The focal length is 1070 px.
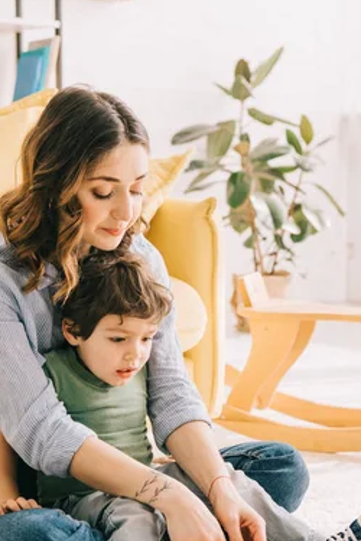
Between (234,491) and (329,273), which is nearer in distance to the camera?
(234,491)

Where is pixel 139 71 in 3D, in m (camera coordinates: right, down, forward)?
(-0.17, -0.80, 4.34)

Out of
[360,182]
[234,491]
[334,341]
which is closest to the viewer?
[234,491]

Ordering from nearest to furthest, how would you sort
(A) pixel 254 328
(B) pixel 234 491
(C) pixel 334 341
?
(B) pixel 234 491 → (A) pixel 254 328 → (C) pixel 334 341

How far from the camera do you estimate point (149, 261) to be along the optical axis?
5.30 feet

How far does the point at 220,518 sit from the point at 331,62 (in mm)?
3783

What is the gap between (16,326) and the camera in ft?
4.71

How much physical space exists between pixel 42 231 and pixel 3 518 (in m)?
0.39

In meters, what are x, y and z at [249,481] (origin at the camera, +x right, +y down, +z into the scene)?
(0.10, 0.30, 1.53)

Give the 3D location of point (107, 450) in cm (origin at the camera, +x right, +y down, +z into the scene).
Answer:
(-9, 23, 136)

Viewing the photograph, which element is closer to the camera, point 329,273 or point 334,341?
point 334,341

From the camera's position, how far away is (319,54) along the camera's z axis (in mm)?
4836

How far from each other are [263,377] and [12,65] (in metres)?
1.97

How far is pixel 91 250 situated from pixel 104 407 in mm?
227

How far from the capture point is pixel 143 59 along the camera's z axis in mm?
4348

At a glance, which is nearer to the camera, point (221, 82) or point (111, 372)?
point (111, 372)

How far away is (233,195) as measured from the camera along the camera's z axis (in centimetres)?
399

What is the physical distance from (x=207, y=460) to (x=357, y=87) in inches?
144

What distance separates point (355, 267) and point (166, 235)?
2.83 m

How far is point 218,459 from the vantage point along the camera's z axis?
4.81 ft

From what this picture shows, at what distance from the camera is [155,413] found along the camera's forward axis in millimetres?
1550

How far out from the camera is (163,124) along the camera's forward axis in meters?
4.42

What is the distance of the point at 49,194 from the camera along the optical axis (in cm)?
144
